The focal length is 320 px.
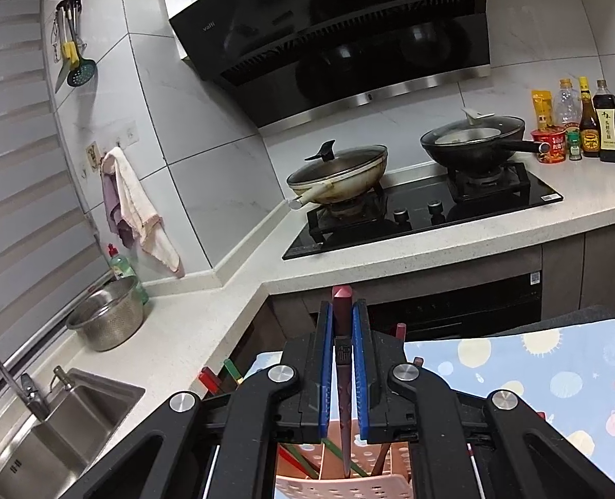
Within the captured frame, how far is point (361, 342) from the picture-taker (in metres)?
0.09

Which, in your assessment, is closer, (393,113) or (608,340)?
(608,340)

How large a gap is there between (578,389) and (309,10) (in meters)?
0.98

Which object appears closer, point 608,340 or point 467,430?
point 467,430

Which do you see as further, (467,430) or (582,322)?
(582,322)

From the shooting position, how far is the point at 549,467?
0.130 feet

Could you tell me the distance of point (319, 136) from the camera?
1177mm

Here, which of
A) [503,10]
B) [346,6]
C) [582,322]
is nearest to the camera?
[582,322]

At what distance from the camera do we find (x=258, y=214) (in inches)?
44.11

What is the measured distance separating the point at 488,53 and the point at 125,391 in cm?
136.0

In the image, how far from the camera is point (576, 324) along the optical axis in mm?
355

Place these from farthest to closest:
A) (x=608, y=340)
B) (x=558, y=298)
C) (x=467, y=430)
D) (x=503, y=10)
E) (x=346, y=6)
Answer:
1. (x=503, y=10)
2. (x=346, y=6)
3. (x=558, y=298)
4. (x=608, y=340)
5. (x=467, y=430)

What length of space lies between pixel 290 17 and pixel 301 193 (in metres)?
0.51

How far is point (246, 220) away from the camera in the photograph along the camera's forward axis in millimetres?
1041

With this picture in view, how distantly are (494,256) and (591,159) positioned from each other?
0.61 meters

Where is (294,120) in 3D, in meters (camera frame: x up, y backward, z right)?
(0.474, -1.113, -0.056)

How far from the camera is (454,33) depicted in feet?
2.42

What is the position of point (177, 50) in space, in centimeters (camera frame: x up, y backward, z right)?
(60.3, -78.8, -42.3)

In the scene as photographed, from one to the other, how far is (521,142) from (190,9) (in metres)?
0.94

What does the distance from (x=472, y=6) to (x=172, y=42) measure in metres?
0.91

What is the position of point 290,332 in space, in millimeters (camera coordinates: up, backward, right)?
(-229, -867, -50)

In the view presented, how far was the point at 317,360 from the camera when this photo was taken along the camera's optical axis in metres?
0.09

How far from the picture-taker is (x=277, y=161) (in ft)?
4.18
